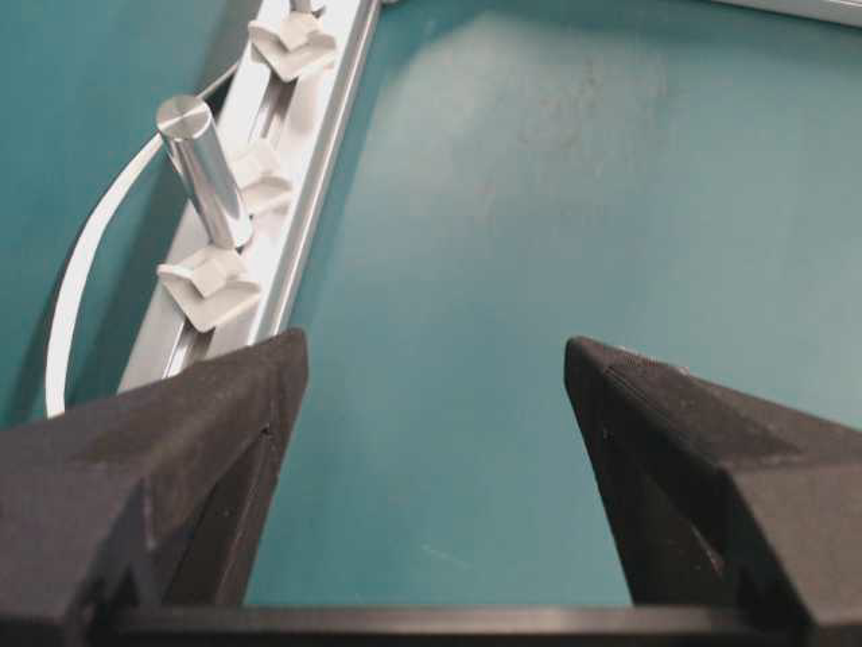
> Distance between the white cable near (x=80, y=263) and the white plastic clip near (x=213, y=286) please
about 6.5 centimetres
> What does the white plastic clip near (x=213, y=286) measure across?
about 2.0 centimetres
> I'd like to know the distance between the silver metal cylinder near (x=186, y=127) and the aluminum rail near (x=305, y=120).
about 6.9 centimetres
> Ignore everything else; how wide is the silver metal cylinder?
about 1.2 centimetres
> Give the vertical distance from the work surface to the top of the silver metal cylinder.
about 8.3 centimetres
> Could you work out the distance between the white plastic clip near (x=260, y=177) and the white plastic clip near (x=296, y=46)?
about 4.6 centimetres
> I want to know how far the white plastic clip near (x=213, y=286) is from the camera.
about 22.0 centimetres
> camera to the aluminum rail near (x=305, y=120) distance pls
about 24.9 centimetres
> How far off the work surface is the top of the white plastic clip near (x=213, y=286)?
about 3.9 centimetres
